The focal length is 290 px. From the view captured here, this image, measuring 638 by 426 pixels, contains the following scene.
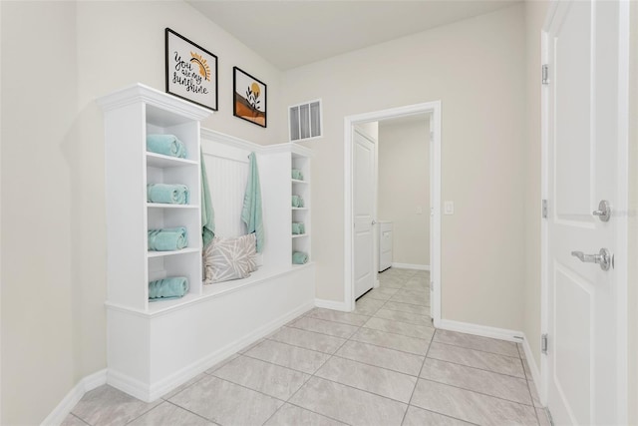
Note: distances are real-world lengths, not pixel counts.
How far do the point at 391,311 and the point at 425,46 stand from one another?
2.66 m

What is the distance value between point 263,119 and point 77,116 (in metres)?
1.83

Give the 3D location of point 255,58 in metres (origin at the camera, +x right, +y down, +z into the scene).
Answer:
(-0.69, -1.68, 3.18)

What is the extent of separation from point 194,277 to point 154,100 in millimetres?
1159

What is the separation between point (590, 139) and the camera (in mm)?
998

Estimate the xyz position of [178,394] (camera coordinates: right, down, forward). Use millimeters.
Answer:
(-818, 1060, 1705)

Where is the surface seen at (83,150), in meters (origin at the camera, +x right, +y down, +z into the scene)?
(-1.41, -0.38, 1.74)

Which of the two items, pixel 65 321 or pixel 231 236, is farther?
pixel 231 236

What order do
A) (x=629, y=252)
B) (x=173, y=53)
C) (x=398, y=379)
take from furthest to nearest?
(x=173, y=53) → (x=398, y=379) → (x=629, y=252)

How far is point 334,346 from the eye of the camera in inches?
90.8

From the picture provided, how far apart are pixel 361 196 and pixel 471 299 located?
165 cm

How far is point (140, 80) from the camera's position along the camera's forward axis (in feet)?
6.76

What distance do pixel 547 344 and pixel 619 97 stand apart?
1.33 metres

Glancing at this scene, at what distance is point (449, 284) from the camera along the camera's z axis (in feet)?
8.77

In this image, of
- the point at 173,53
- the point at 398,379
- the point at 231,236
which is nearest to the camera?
the point at 398,379

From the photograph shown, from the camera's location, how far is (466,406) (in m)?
1.57

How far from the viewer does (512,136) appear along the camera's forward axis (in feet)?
7.87

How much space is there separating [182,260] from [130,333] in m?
0.53

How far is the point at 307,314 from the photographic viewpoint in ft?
10.1

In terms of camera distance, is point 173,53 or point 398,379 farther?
point 173,53

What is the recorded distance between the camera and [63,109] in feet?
5.27

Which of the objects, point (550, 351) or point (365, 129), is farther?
point (365, 129)

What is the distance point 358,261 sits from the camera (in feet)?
11.5
